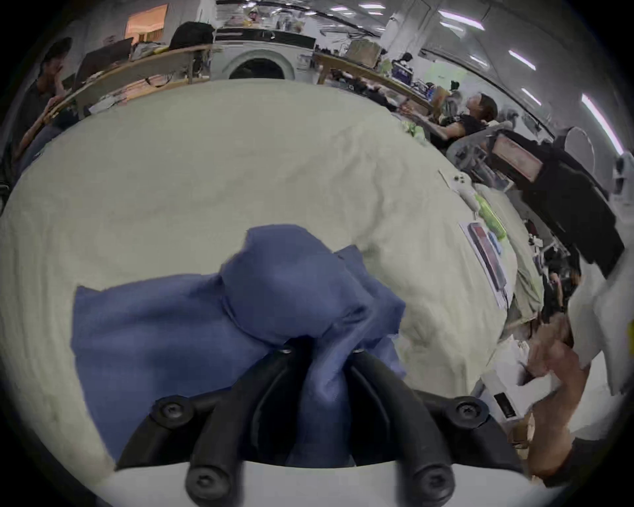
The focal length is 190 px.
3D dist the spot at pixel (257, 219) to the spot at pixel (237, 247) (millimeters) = 40
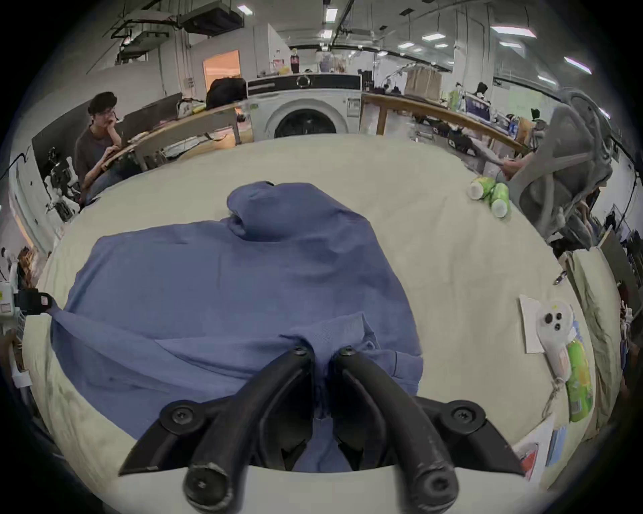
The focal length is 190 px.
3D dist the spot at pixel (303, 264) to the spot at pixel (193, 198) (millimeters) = 304
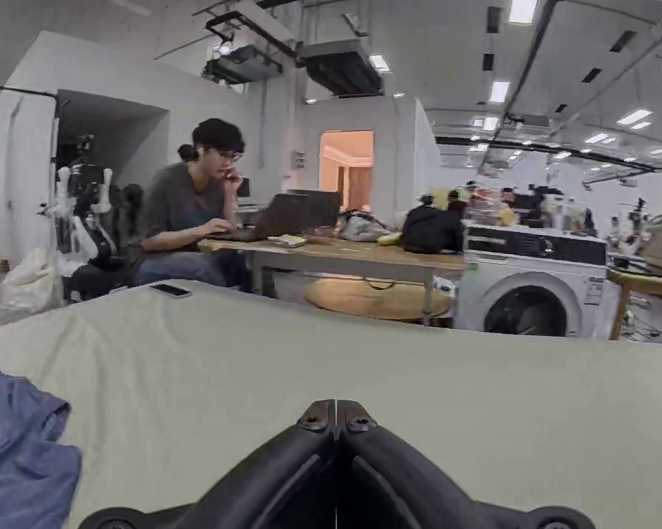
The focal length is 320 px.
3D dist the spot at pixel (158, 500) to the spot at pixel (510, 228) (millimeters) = 1240
